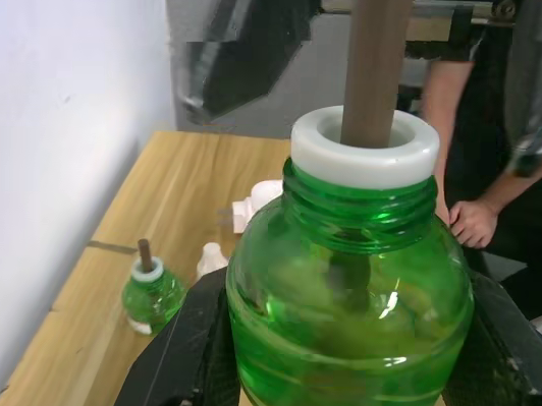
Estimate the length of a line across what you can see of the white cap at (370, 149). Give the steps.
Actual span ≈ 2.2 cm
Opposite edges: (292, 142), (436, 155)
Span in pixels = √((436 - 292)² + (155 - 142)²) = 145 px
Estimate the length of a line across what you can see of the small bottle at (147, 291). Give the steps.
Actual span ≈ 4.6 cm
Opposite edges: (127, 316), (166, 268)
Span in pixels = √((166 - 127)² + (316 - 268)²) = 62 px
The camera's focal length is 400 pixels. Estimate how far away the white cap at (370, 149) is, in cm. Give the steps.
Depth = focal length × actual span / span in pixels = 400 × 2.2 / 145 = 6.1 cm
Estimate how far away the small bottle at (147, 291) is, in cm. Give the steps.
Depth = focal length × actual span / span in pixels = 400 × 4.6 / 62 = 29.7 cm
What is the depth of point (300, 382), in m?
0.065
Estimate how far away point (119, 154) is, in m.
0.471
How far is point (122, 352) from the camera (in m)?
0.303
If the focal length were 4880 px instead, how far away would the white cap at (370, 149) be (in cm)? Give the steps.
Depth = focal length × actual span / span in pixels = 4880 × 2.2 / 145 = 74.0 cm
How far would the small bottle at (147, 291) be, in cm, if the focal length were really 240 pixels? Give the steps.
Depth = focal length × actual span / span in pixels = 240 × 4.6 / 62 = 17.8 cm
